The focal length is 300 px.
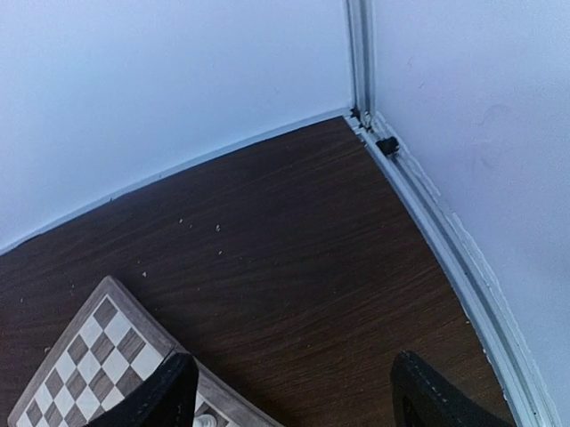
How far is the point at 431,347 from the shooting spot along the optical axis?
0.241 meters

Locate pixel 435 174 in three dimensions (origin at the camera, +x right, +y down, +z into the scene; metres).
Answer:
(0.190, -0.047, 0.359)

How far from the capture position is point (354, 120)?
46.5 cm

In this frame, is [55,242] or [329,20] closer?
[329,20]

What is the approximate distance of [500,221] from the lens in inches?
9.92

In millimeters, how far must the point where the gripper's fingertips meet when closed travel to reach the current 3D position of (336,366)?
185

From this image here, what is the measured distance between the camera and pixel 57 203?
0.441 m

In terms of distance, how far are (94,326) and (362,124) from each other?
476 millimetres

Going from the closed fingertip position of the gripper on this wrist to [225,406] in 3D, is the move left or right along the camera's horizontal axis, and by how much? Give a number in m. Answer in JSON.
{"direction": "left", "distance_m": 0.057}

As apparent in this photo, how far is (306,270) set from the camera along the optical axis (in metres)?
0.314

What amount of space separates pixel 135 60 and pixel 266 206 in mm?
263

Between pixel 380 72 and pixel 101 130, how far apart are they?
426 millimetres

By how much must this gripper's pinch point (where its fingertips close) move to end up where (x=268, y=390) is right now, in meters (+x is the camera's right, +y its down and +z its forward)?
(-0.021, 0.112, 0.154)

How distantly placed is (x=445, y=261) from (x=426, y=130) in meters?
0.165

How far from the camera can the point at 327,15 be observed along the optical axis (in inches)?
13.93

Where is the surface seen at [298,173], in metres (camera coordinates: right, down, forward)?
(0.012, -0.050, 0.396)

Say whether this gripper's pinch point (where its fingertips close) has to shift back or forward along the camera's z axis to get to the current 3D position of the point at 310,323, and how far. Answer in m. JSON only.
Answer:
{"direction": "forward", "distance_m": 0.187}

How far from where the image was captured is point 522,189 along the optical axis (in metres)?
0.210

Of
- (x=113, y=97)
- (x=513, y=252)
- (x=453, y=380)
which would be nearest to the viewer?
(x=453, y=380)

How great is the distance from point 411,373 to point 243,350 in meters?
0.229

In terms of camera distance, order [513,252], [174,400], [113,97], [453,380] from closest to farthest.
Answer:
[174,400] → [453,380] → [513,252] → [113,97]

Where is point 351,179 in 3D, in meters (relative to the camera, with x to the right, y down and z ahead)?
(0.078, -0.040, 0.375)

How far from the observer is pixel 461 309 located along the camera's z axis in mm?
254

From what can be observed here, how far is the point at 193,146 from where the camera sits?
45.7cm

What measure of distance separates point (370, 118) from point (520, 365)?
41.3 centimetres

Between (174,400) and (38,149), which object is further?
(38,149)

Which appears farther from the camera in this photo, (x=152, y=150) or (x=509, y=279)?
(x=152, y=150)
